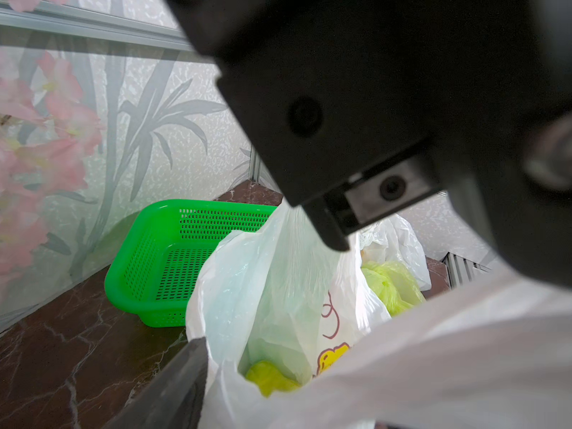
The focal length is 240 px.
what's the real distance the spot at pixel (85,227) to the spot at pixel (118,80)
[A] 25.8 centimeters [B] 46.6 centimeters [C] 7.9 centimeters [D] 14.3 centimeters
A
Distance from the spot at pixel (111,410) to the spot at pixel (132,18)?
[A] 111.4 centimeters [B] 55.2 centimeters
B
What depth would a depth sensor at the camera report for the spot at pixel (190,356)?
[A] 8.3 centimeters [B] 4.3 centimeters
A
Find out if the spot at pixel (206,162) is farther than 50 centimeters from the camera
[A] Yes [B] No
A
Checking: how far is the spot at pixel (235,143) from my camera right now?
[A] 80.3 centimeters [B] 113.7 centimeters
A
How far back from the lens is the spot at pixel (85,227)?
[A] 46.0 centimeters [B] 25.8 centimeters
A
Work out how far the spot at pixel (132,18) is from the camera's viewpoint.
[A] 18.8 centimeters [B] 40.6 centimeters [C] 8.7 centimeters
B
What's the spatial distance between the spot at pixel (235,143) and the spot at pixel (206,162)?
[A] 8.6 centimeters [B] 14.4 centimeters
B
